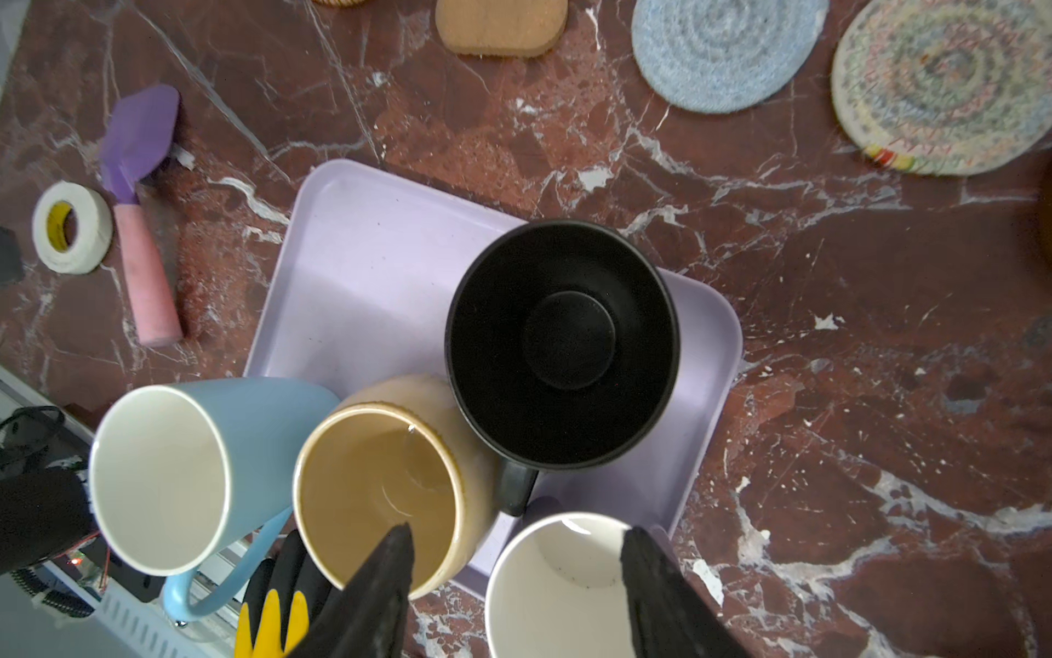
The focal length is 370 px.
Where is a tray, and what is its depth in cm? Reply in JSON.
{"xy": [385, 240], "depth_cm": 26.6}
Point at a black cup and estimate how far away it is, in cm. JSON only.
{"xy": [560, 327], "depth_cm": 23.5}
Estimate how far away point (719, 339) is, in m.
0.218
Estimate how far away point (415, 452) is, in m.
0.240
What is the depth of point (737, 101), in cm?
21.8
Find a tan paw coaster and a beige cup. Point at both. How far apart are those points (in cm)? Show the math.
Tan paw coaster: at (509, 28), depth ≈ 24.5 cm
Beige cup: at (396, 462), depth ≈ 23.0 cm
Offset in the image plane ≈ 27.2 cm
Depth offset = 24.5 − 23.0 = 1.5 cm
Straight-line distance = √(offset in the image plane² + depth offset²) = √(27.2² + 1.5²) = 27.2 cm
